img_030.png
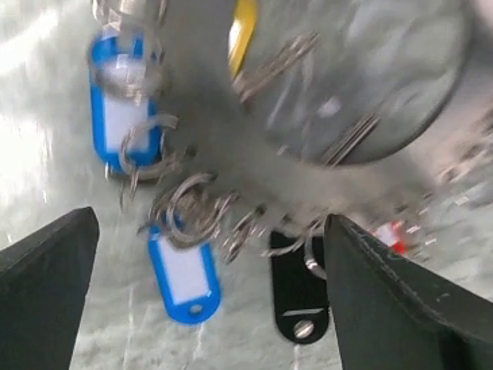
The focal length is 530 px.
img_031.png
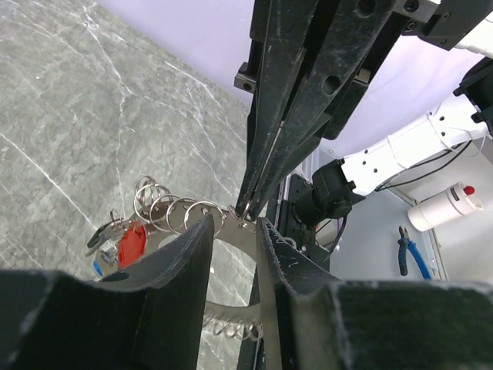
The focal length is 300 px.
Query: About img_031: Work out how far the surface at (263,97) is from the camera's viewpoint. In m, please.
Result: Roughly 0.147 metres from the viewpoint.
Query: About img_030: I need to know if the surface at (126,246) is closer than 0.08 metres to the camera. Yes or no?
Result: No.
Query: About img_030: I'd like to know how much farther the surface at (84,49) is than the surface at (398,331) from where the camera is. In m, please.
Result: Roughly 0.078 metres farther from the camera.
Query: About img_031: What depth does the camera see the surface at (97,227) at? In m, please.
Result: The surface at (97,227) sits about 0.390 metres away.
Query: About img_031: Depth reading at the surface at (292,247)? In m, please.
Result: 0.102 metres.
